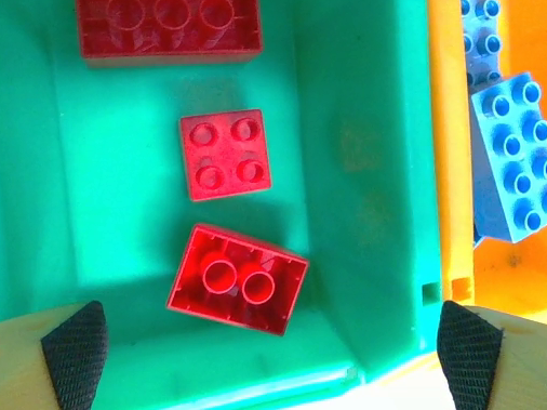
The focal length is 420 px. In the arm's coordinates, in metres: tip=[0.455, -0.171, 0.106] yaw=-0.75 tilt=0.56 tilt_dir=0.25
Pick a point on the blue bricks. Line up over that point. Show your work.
Blue bricks: at (520, 157)
Going straight down, the gripper lands at: (216, 261)
Offset right in the image ≈ 0.118 m
Offset up in the image ≈ 0.039 m
Image right, in the arm's axes = (cos(yaw), sin(yaw)) = (cos(-0.75), sin(-0.75)) = (0.732, -0.682)
Image up, in the arm's axes = (-sin(yaw), cos(yaw)) = (0.682, 0.732)
Move = offset right × image right + offset up × image up = 0.118 × (0.732, -0.682) + 0.039 × (0.682, 0.732) = (0.113, -0.052) m
New position = tip + move = (0.455, -0.171) + (0.113, -0.052) = (0.568, -0.223) m
Length of the move = √(0.113² + (-0.052)²) = 0.124 m
Lined up to begin with (within 0.02 m)? 0.124 ≥ 0.02, so no
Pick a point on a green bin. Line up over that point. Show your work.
Green bin: at (354, 130)
Going straight down, the gripper lands at: (216, 261)
Offset right in the image ≈ 0.042 m
Offset up in the image ≈ 0.047 m
Image right, in the arm's axes = (cos(yaw), sin(yaw)) = (cos(-0.75), sin(-0.75)) = (0.732, -0.682)
Image up, in the arm's axes = (-sin(yaw), cos(yaw)) = (0.682, 0.732)
Move = offset right × image right + offset up × image up = 0.042 × (0.732, -0.682) + 0.047 × (0.682, 0.732) = (0.063, 0.006) m
New position = tip + move = (0.455, -0.171) + (0.063, 0.006) = (0.518, -0.165) m
Length of the move = √(0.063² + 0.006²) = 0.063 m
Lined up to begin with (within 0.02 m)? 0.063 ≥ 0.02, so no
